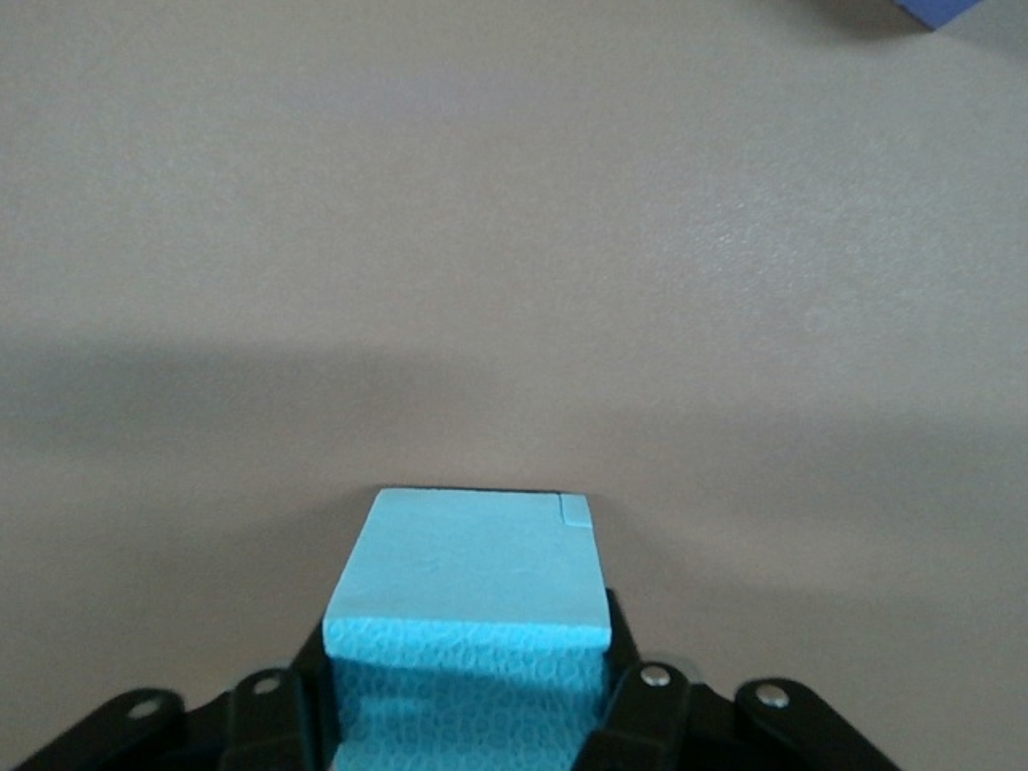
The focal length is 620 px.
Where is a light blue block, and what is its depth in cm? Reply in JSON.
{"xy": [469, 617], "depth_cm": 11.7}
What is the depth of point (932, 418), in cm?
18.6
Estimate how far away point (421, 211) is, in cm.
17.4
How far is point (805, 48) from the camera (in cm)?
17.1
